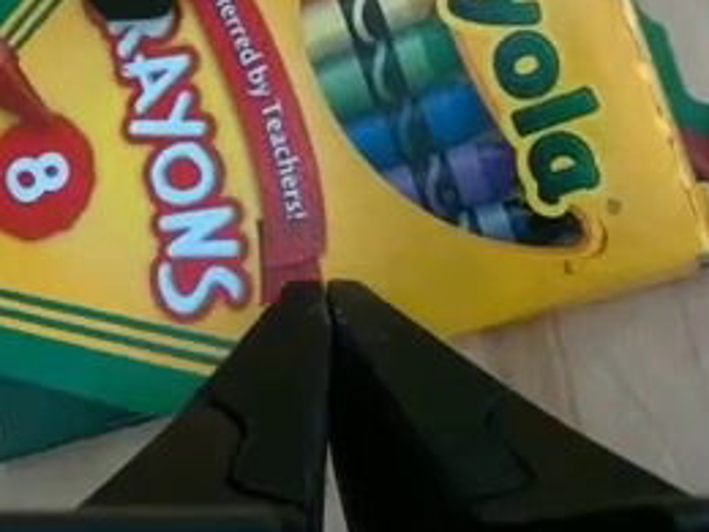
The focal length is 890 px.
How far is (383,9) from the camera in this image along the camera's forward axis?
0.109m

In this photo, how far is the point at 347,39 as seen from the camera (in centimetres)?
11.0

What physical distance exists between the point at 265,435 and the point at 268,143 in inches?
2.08

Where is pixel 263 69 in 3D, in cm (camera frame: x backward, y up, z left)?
(-11.3, 2.5, 1.2)

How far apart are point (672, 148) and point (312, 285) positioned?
4.4 centimetres

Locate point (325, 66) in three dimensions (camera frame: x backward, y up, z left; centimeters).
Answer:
(-11.1, 2.5, 0.4)

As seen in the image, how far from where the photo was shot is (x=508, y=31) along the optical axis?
0.346 feet

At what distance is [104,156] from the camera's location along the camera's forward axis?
11.8 cm

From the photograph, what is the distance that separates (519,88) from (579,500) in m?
0.056

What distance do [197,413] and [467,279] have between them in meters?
0.047

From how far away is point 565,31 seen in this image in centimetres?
10.4

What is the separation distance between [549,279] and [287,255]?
1.26 inches

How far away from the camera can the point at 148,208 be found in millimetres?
117

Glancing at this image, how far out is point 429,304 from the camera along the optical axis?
0.369ft

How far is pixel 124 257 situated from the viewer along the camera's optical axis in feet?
0.387

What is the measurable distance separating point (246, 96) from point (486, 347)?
1.78 inches

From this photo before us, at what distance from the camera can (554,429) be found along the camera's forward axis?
7.4cm

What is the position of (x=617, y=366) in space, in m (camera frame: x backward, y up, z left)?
(-0.117, -0.012, -0.032)
